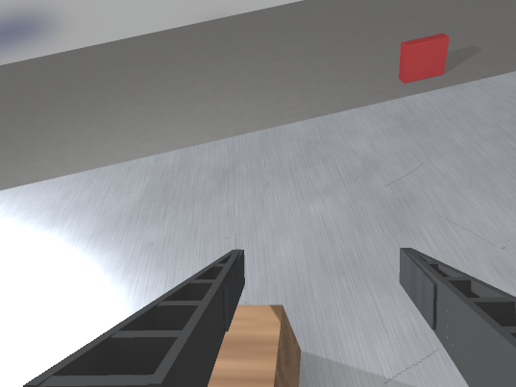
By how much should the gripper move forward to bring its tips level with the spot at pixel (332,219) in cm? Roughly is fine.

10 cm forward.

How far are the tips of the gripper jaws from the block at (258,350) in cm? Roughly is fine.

4 cm away.

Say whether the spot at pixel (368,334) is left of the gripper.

Nope.

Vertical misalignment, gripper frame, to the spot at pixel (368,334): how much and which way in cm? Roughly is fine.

Target offset 6 cm down.

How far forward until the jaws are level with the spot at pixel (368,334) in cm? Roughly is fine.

3 cm ahead.

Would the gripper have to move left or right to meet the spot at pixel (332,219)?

Confirmed: right.

